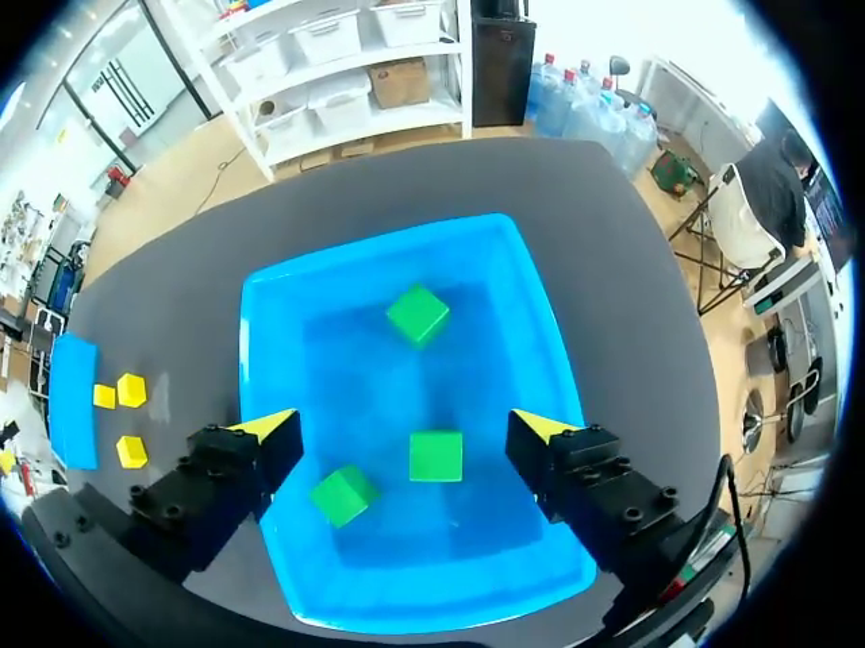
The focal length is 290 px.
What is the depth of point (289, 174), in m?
1.326
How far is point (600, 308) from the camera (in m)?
0.203
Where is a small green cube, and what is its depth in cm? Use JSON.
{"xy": [419, 313], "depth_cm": 17.9}
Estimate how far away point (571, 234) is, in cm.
22.8
